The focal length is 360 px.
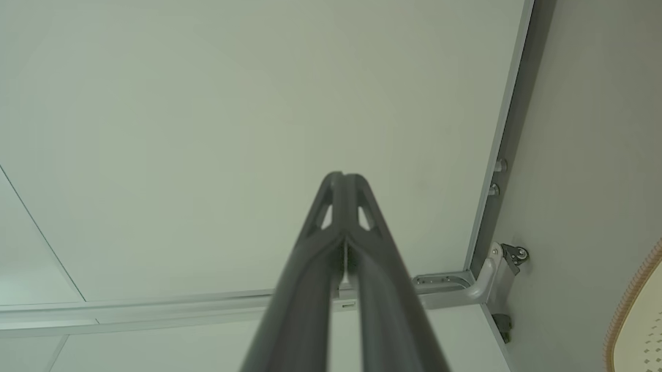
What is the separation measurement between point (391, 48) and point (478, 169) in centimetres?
39.8

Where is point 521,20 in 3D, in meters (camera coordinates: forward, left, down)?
(0.690, -0.385, -0.334)

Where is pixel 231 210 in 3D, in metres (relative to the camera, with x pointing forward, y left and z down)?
(0.929, 0.254, 0.061)

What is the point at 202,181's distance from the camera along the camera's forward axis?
872mm

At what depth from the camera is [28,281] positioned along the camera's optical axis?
1.038m

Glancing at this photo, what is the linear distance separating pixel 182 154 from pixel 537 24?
84.6 cm

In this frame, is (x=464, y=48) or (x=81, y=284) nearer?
(x=464, y=48)

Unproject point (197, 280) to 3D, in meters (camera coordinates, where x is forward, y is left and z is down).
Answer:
(1.074, 0.388, 0.274)

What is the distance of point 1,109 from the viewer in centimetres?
73.1

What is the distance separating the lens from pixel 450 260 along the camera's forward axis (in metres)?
1.099

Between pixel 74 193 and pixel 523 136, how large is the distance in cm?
109.8

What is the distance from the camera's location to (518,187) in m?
0.908

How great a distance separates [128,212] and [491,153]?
919 millimetres

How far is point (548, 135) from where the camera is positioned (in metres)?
0.767

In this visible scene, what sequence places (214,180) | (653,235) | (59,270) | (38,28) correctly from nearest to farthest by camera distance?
(653,235), (38,28), (214,180), (59,270)

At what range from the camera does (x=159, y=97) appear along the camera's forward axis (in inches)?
29.10

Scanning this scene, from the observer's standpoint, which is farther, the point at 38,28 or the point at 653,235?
the point at 38,28

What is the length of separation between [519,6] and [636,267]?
1.682 feet

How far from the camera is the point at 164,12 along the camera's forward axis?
0.643 m

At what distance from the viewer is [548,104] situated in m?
0.754

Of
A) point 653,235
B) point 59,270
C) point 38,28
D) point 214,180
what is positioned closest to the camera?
point 653,235

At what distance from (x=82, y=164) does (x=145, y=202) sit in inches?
6.50

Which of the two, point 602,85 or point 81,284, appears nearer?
point 602,85
